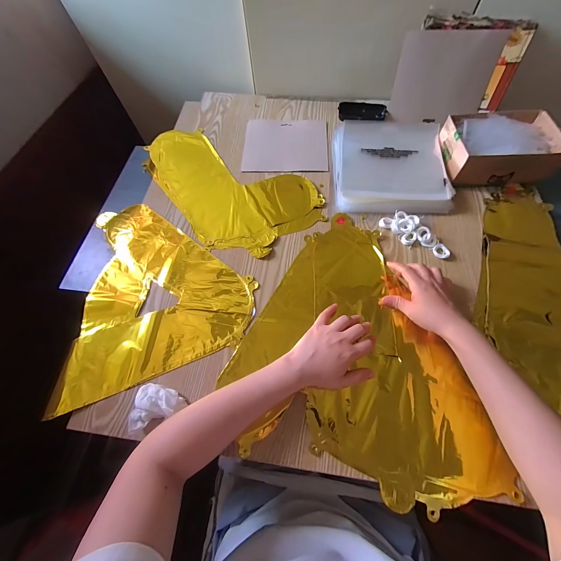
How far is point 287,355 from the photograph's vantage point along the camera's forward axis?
1.211 ft

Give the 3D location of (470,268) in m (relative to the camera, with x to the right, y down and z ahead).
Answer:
(0.331, -0.021, 0.449)

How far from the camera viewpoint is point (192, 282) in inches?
18.31

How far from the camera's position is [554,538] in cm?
25.0

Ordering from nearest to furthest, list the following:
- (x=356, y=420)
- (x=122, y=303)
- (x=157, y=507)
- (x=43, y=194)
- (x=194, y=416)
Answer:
(x=157, y=507) → (x=194, y=416) → (x=356, y=420) → (x=122, y=303) → (x=43, y=194)

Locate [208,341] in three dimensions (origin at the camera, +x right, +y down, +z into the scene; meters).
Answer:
(-0.118, 0.100, 0.421)

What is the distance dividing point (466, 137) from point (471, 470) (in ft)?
1.847

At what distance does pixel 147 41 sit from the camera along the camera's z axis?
0.830 meters

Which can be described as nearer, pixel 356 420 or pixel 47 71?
pixel 356 420

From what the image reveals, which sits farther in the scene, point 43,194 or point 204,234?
point 43,194

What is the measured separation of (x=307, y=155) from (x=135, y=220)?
0.405 metres

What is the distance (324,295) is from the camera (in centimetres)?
44.1

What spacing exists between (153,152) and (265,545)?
770 millimetres

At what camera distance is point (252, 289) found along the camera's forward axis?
0.451 meters

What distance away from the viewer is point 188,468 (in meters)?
0.300

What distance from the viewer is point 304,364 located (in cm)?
34.8

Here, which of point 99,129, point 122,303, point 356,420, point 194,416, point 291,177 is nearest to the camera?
point 194,416

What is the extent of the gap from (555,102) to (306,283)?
772 millimetres

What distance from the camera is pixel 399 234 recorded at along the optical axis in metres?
0.481

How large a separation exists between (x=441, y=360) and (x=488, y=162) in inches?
15.00

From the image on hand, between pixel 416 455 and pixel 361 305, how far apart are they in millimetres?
213

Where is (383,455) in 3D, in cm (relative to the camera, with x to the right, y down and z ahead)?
(13.6, 23.0, 33.8)
